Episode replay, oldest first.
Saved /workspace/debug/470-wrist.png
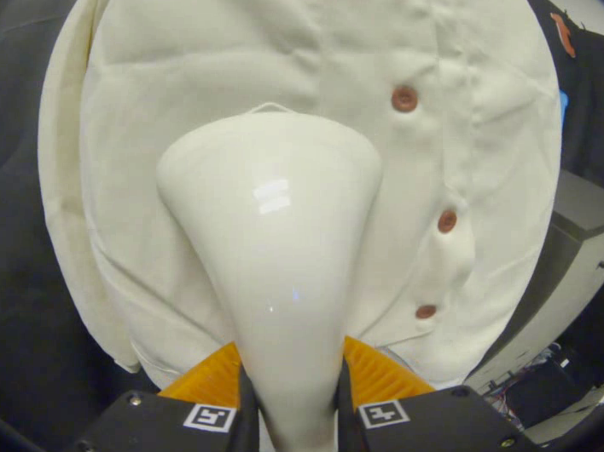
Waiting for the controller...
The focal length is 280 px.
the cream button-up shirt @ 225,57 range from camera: 10.7 cm
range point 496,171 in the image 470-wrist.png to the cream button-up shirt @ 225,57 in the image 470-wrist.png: 18.2 cm
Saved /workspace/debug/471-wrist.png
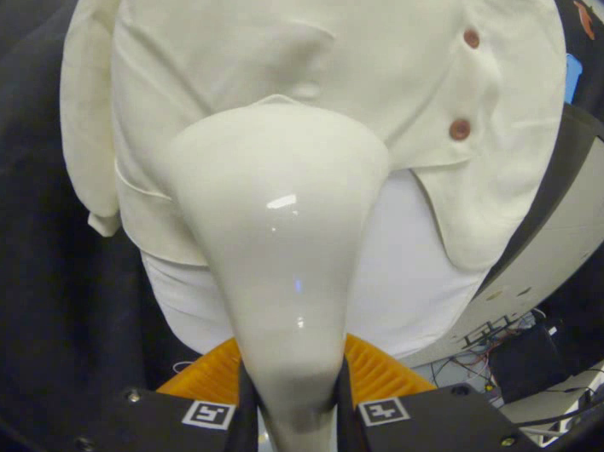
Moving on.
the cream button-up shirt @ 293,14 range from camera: 10.6 cm
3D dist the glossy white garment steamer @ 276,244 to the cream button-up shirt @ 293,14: 13.6 cm
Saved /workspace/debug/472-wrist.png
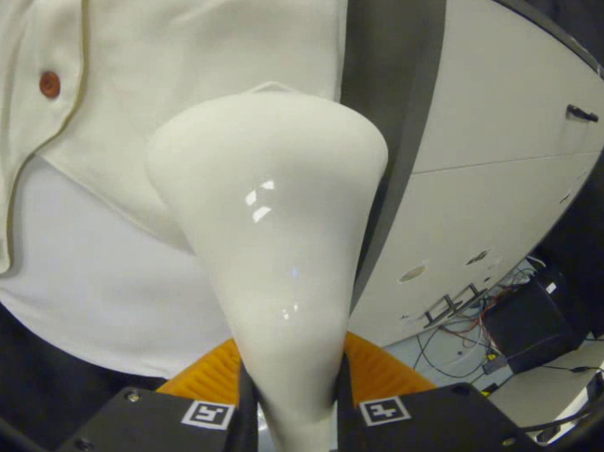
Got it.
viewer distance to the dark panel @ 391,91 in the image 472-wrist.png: 12.9 cm
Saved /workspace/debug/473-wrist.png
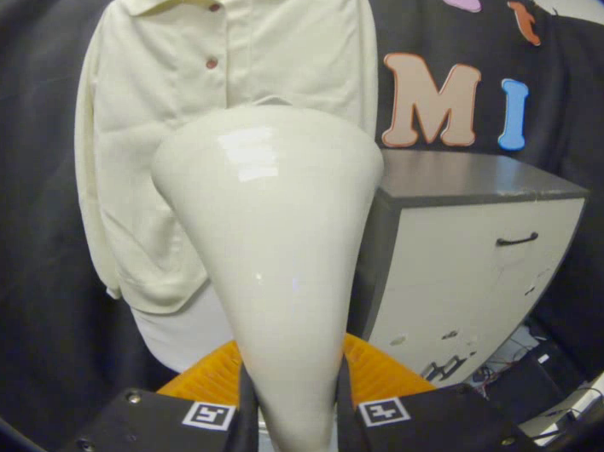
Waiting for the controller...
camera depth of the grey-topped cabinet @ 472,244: 36.9 cm
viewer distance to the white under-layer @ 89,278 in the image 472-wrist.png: 16.6 cm
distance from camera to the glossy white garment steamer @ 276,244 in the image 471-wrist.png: 10.4 cm
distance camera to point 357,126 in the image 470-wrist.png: 13.1 cm
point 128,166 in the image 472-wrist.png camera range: 12.3 cm
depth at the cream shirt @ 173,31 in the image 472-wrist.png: 8.5 cm
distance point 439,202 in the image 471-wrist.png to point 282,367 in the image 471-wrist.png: 16.5 cm
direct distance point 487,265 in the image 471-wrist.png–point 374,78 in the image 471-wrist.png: 22.8 cm
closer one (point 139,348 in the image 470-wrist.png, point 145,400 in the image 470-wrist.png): point 145,400 in the image 470-wrist.png
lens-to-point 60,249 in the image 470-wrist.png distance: 14.5 cm
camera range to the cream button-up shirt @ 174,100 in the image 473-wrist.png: 27.4 cm
